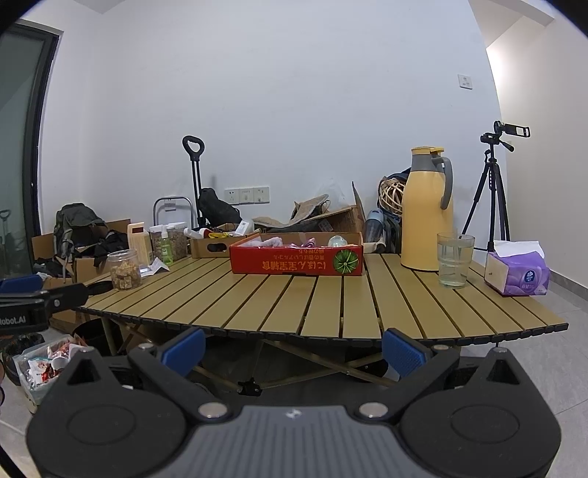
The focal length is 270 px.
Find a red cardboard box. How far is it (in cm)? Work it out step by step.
Position in the image: (294, 259)
Endpoints: (229, 254), (362, 254)
Apparent size = 362 - 229 = 133 px
Physical size ≈ 32.3 cm
Distance from the camera = focal length × physical size / apparent size = 270 × 32.3 / 133 = 65.6 cm
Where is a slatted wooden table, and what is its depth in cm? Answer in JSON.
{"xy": [331, 305], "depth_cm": 47.1}
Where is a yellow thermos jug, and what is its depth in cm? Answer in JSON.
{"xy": [426, 210], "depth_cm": 59.2}
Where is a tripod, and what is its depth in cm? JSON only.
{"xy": [494, 189], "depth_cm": 96.7}
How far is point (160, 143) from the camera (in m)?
1.43
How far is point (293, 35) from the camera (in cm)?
115.8
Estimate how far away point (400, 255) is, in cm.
81.0
